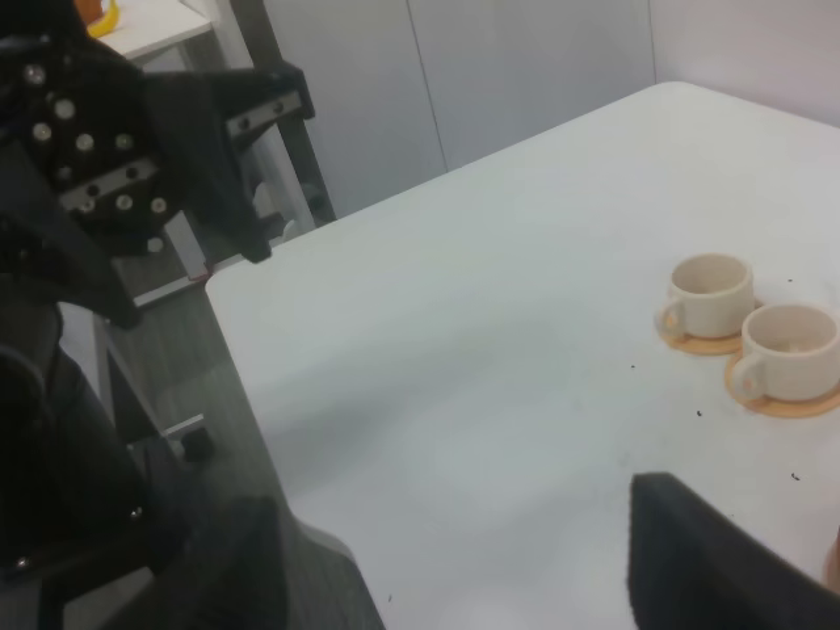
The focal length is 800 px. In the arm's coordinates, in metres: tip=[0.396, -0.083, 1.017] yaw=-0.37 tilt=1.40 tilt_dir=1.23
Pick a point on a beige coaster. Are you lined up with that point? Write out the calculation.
Beige coaster: pixel (775, 407)
Going straight down, the gripper lands: below the image
Error right in the image ≈ 0.177 m
Error up in the image ≈ 0.269 m
Image right, in the arm's axes = (cos(yaw), sin(yaw)) = (cos(-0.37), sin(-0.37)) = (0.932, -0.362)
Image up, in the arm's axes = (-sin(yaw), cos(yaw)) = (0.362, 0.932)
Move = error right × image right + error up × image up = 0.177 × (0.932, -0.362) + 0.269 × (0.362, 0.932) = (0.262, 0.187) m
New position = tip + move = (0.396, -0.083) + (0.262, 0.187) = (0.658, 0.104) m
Distance to move = √(0.262² + 0.187²) = 0.322 m
Lined up (within 0.02 m)? 0.322 ≥ 0.02, so no
